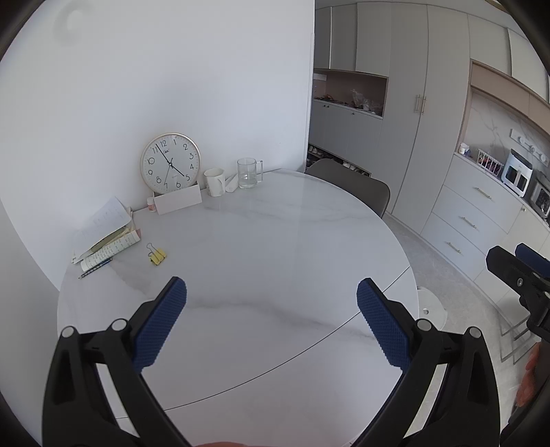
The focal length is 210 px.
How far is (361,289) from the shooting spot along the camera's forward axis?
10.6 centimetres

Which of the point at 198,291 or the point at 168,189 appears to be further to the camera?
the point at 168,189

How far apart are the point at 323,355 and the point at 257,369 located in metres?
0.148

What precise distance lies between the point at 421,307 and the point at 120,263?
1.269 metres

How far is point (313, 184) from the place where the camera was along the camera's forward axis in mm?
980

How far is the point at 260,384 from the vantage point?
33.9cm

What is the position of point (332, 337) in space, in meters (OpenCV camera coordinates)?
(0.142, 0.262, 0.425)

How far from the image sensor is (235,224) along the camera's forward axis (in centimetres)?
73.5

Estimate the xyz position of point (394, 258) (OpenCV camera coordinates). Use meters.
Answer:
(0.411, 0.115, 0.611)

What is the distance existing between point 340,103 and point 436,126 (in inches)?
50.21

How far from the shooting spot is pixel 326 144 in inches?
99.96

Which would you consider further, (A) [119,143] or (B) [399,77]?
(B) [399,77]

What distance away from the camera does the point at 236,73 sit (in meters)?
0.708

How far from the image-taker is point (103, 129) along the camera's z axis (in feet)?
1.766

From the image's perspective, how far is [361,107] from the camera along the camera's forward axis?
2.001 metres

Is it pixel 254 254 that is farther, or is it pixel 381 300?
pixel 254 254

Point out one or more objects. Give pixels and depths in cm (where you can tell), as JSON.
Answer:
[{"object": "crumpled white tissue", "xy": [231, 184], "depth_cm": 90.3}, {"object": "pencil", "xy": [96, 268], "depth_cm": 52.9}, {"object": "wall clock", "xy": [170, 166], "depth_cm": 75.5}, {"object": "grey chair", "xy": [354, 187], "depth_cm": 91.3}, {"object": "glass mug", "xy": [248, 172]}, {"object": "white card", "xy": [178, 202], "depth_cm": 77.7}]

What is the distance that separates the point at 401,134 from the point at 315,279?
181.2 cm
